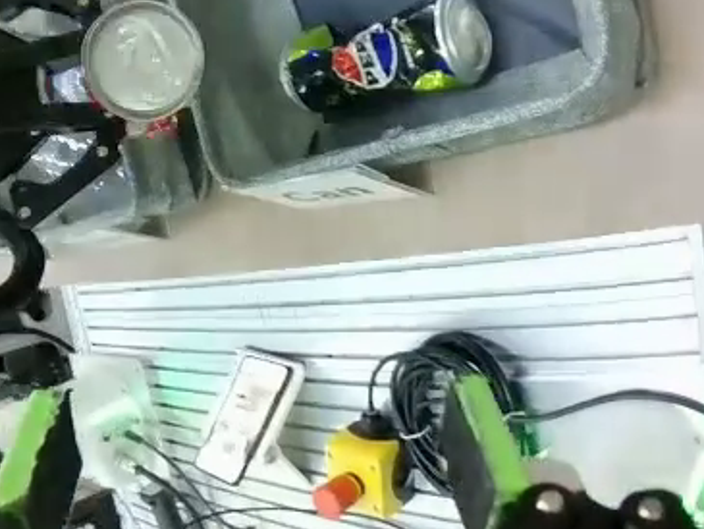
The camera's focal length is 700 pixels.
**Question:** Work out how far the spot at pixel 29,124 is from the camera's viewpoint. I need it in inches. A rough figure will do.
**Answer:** 11 inches

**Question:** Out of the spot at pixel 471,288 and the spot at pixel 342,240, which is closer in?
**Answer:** the spot at pixel 342,240

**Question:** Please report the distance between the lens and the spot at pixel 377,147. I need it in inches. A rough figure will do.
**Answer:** 15 inches

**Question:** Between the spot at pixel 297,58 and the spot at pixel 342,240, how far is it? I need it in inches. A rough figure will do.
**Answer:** 6 inches

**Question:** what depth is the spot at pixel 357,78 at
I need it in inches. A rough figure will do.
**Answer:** 16 inches

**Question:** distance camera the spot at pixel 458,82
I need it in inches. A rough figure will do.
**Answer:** 15 inches

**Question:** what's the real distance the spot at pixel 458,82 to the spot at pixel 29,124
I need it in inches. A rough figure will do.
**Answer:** 9 inches

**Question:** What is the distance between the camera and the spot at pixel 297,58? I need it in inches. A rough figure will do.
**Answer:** 17 inches

